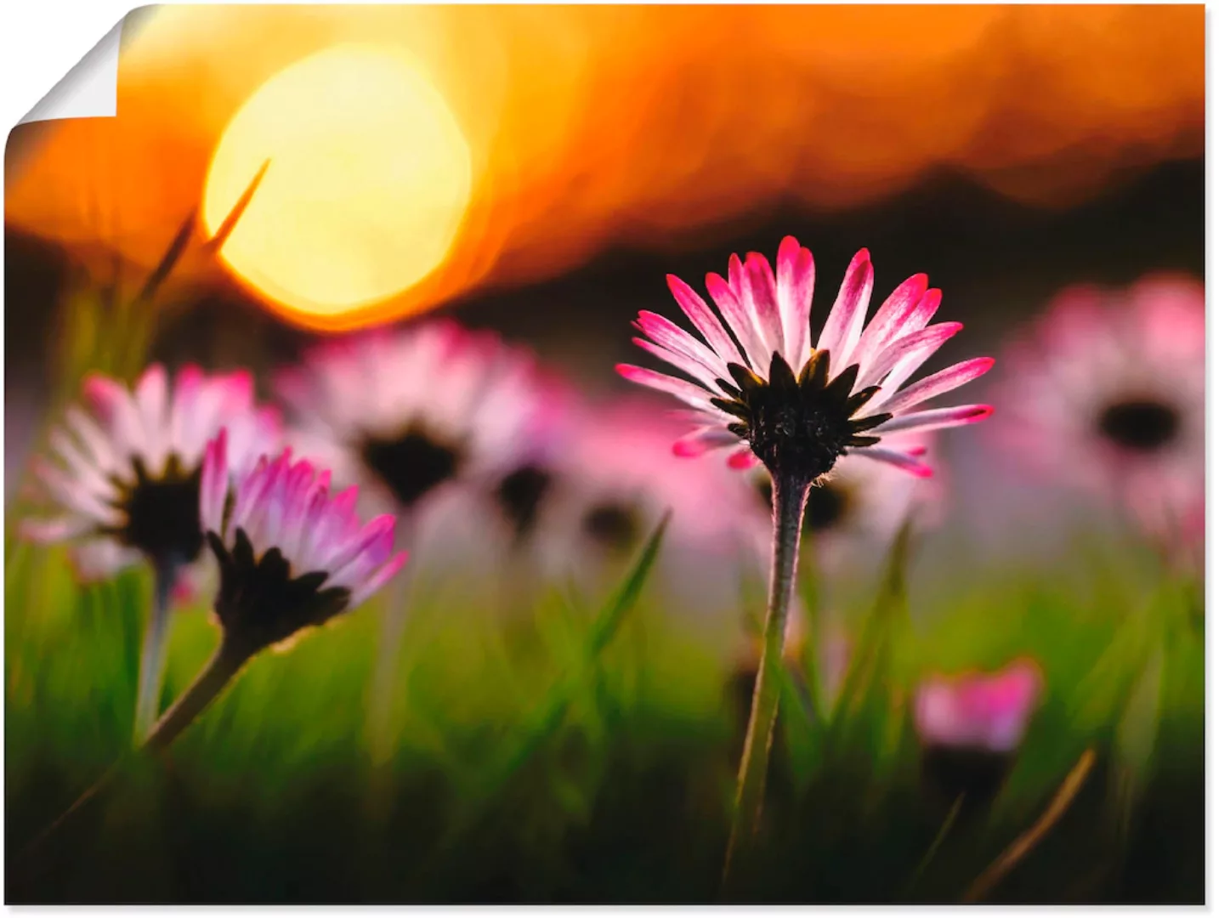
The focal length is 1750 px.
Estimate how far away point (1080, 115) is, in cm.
12.5
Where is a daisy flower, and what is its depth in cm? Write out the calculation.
Pixel: (798, 412)
Edges: (725, 870), (808, 252)
Span in pixels = √((808 − 725)² + (870 − 252)²) = 624 px
Real span ≈ 3.7 cm
Depth = focal length × real span / span in pixels = 1750 × 3.7 / 624 = 10.4 cm
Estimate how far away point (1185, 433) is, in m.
0.12
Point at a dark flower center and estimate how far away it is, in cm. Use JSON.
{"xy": [798, 415], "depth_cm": 10.0}
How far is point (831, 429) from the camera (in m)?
0.10
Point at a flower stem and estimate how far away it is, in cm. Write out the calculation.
Pixel: (768, 665)
Edges: (724, 881), (794, 478)
Span in pixels = √((794 − 724)² + (881 − 478)²) = 409 px
Real span ≈ 2.4 cm
Depth = focal length × real span / span in pixels = 1750 × 2.4 / 409 = 10.3 cm
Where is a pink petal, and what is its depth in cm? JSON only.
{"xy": [795, 299], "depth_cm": 10.4}
